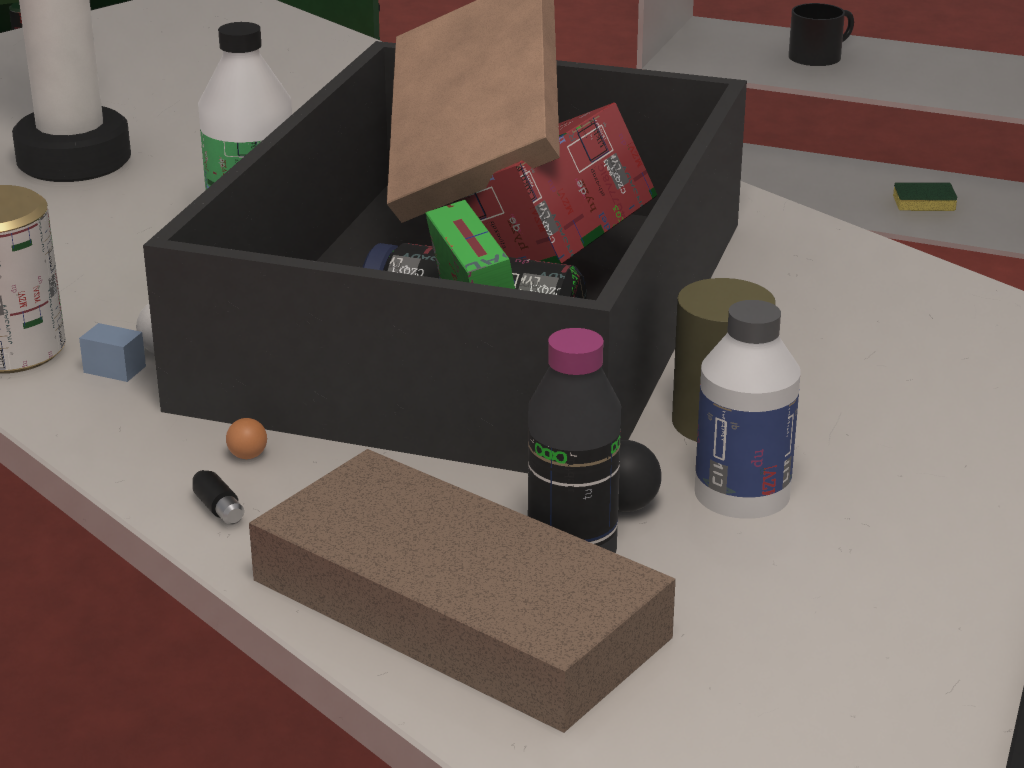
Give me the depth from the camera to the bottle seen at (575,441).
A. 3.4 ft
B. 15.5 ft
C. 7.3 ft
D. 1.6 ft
A. 3.4 ft
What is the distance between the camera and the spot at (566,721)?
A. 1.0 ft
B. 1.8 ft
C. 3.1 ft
C. 3.1 ft
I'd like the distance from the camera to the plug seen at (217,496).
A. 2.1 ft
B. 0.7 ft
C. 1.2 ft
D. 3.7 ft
D. 3.7 ft
